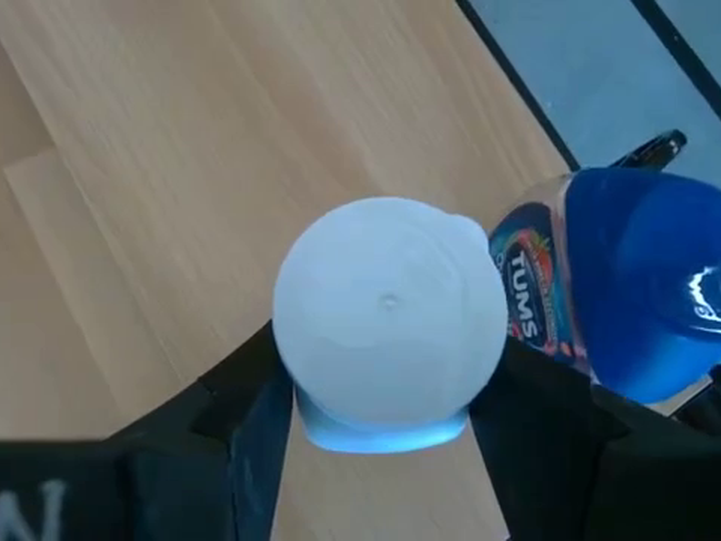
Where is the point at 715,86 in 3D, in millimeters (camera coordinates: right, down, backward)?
(942, -490, -1361)

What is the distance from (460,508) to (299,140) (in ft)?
0.53

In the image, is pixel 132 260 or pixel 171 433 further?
pixel 132 260

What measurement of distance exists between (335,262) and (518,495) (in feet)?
0.16

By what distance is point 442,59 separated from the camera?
0.749 ft

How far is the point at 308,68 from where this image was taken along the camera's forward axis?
0.695ft

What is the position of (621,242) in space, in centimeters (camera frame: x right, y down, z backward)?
(6.6, -0.7, -12.8)

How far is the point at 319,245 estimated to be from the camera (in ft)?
0.27

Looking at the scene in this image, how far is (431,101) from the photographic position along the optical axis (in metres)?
0.22

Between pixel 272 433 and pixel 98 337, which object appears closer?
pixel 272 433

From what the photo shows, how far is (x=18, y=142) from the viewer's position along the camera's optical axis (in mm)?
217

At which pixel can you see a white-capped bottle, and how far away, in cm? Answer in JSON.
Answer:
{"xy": [389, 319], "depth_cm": 7.9}

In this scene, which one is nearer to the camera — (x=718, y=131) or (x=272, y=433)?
(x=272, y=433)

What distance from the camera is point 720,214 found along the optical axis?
12.8 cm

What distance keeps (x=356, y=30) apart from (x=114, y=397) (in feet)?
0.64

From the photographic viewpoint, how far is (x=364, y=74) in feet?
0.71

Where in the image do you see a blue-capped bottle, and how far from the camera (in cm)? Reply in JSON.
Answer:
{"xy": [628, 286], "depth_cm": 12.8}

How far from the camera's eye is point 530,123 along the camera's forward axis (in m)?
0.23

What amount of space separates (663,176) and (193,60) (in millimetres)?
173

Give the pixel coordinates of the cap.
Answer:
(380, 433)
